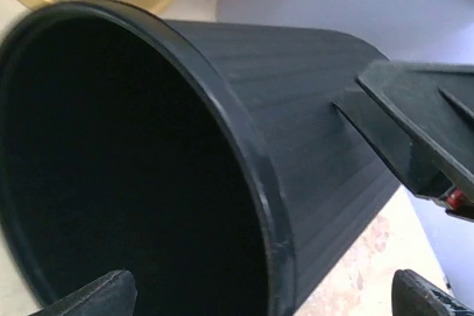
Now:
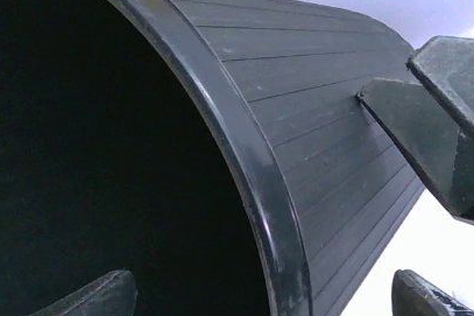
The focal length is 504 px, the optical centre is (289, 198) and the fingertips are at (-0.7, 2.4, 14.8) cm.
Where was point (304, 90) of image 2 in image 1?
[292, 100]
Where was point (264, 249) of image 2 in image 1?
[263, 221]
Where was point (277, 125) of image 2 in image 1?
[270, 127]
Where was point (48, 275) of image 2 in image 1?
[94, 254]
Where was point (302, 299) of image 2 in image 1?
[287, 251]
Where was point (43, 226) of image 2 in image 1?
[90, 215]
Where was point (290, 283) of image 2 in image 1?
[279, 241]
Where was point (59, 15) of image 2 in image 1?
[108, 52]
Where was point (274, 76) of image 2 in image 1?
[268, 91]
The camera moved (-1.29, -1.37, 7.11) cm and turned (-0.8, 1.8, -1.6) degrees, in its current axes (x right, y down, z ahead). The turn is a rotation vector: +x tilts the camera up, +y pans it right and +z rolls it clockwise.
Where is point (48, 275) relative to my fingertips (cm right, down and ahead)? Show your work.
Same point in image 1: (94, 254)
Lens distortion: small
With the camera's turn undone = (94, 254) rotated by (0.8, -1.8, 1.6) degrees = (74, 242)
Shift in y = 242 - 275 = -33 px
Pixels from centre = 242 - 198 = 44 px
Depth = (focal length * move down - pixels from centre * move ahead) / shift = (504 * (-1.37) - 44 * 7.11) / (-33) = (-690.48 - 312.84) / (-33) = -1003.32 / (-33) = 30.4 cm
Right of the camera = (x - centre x) * depth / focal length = (48 - 289) * 30.4 / 504 = -14.5 cm
Down from the camera = (y - centre y) * depth / focal length = (275 - 198) * 30.4 / 504 = 4.6 cm
Offset = (right, down, depth) - fingertips = (-14.5, 4.6, 30.4) - (-0.7, 2.4, 14.8) = (-13.8, 2.2, 15.6) cm
Would closing now pinch that exact spot? no
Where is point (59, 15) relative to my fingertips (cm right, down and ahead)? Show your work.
Same point in image 1: (108, 52)
Lens distortion: small
With the camera's turn undone = (108, 52) rotated by (0.8, -1.8, 1.6) degrees = (93, 37)
Shift in x = 93 - 59 = 34 px
Pixels from centre = 93 - 289 = -196 px
Depth = (focal length * move right - pixels from centre * move ahead) / shift = (504 * (-1.29) - (-196) * 7.11) / 34 = (-650.16 - (-1393.56)) / 34 = 743.4 / 34 = 21.9 cm
Right of the camera: about -10.1 cm
Down from the camera: about -8.0 cm
Offset = (right, down, depth) - fingertips = (-10.1, -8.0, 21.9) - (-0.7, 2.4, 14.8) = (-9.4, -10.4, 7.1) cm
Would closing now pinch that exact spot? no
